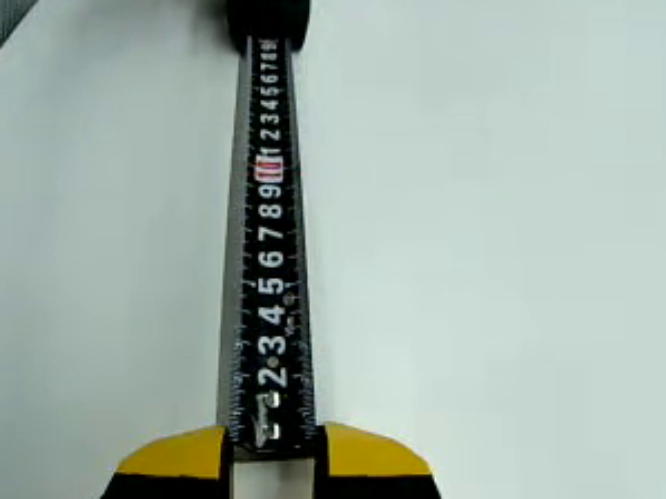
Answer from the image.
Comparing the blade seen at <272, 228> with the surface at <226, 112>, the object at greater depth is the surface at <226, 112>.
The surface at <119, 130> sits 19.7 centimeters from the camera.
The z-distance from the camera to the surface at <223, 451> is 9.4 centimeters.
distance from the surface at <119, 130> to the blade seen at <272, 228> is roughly 9.8 centimeters
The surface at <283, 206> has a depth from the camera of 16.7 centimeters.
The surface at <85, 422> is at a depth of 12.7 centimeters.
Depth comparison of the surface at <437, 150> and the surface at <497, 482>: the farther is the surface at <437, 150>.
